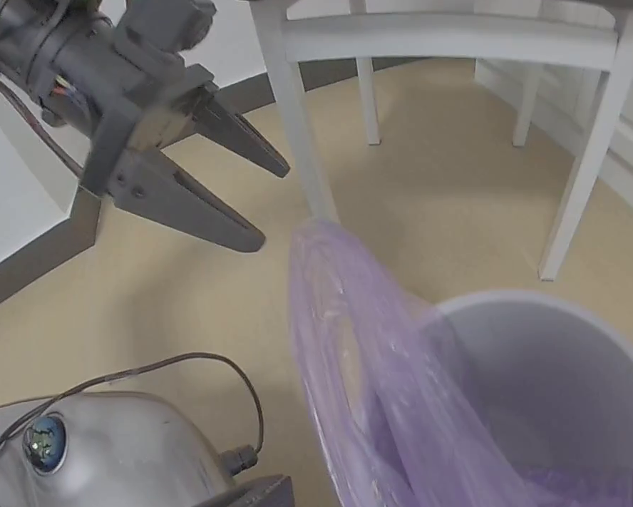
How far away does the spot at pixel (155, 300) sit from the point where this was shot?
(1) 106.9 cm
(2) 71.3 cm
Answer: 2
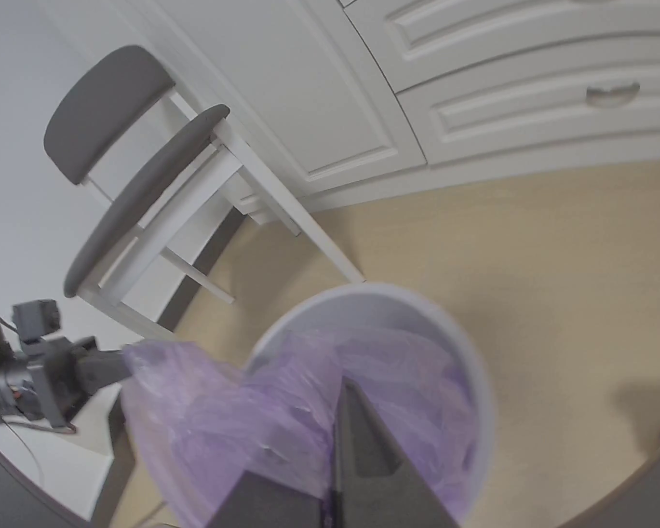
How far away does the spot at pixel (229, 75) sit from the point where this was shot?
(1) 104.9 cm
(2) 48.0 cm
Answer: 2
